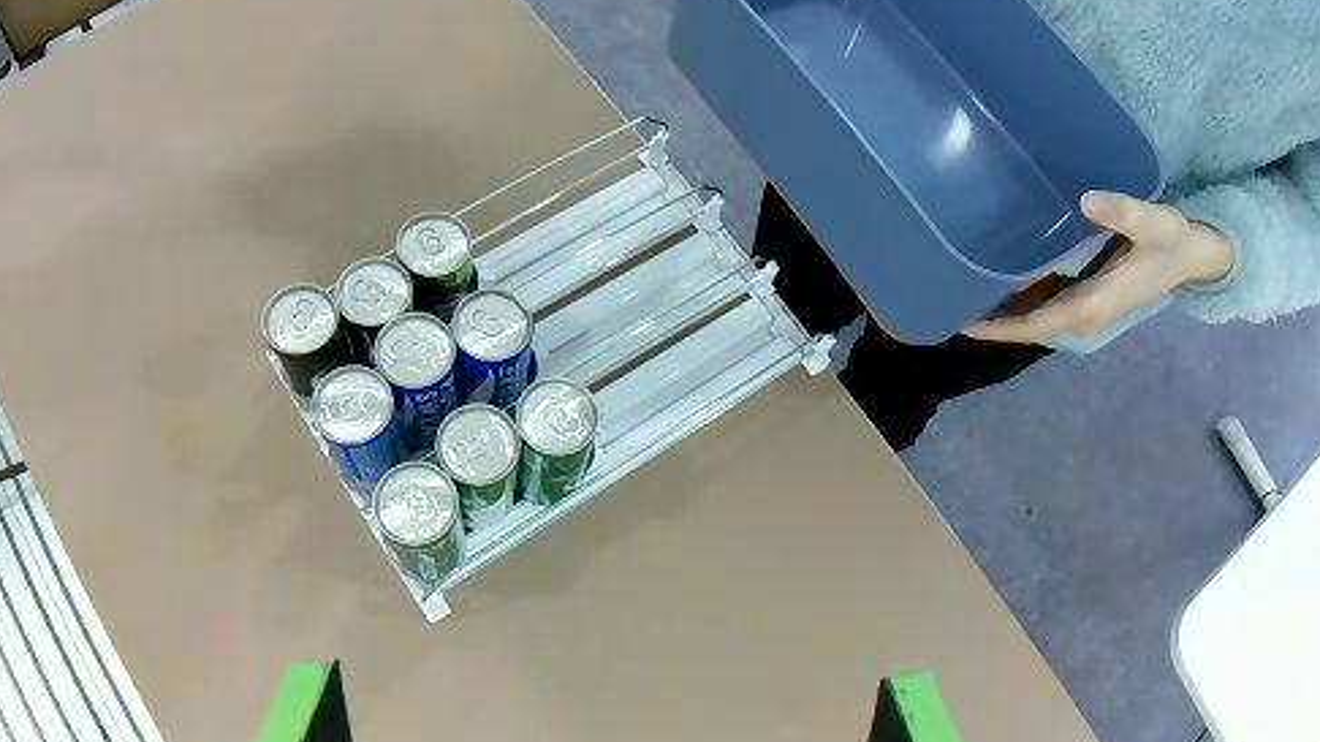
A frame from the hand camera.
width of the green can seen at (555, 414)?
1.7 in
